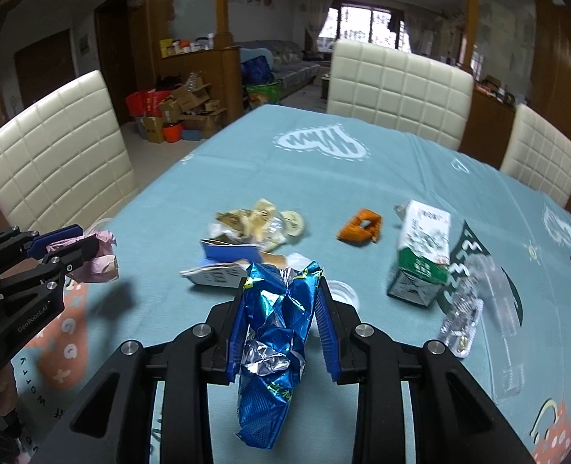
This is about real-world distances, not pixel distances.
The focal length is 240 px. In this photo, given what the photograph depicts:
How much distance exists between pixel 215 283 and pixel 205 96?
229.1 centimetres

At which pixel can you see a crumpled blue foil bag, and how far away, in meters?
(273, 345), 0.087 meters

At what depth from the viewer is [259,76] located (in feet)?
7.362

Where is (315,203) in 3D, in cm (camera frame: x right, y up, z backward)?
(3.6, 3.4, -28.7)

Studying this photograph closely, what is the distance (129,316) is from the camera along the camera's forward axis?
0.579 ft

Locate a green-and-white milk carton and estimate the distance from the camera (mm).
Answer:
[423,251], 192 mm

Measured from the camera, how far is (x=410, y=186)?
323 millimetres

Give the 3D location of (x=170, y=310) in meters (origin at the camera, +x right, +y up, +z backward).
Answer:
(-0.099, -0.069, -0.186)

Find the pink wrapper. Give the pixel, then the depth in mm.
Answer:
[101, 264], 148 mm

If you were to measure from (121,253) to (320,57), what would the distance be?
5808 mm

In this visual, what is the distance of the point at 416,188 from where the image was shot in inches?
12.59

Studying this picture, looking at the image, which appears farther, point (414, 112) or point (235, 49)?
point (235, 49)

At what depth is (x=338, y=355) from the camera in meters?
0.068

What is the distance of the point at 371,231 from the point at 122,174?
64.8 cm

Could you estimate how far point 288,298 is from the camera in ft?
0.329

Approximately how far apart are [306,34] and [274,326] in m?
6.176

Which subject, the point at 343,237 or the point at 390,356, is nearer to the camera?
the point at 390,356

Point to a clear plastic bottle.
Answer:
(474, 309)

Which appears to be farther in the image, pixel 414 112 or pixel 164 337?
pixel 414 112

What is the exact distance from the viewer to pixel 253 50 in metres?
2.124

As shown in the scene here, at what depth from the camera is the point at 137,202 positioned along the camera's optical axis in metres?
0.288
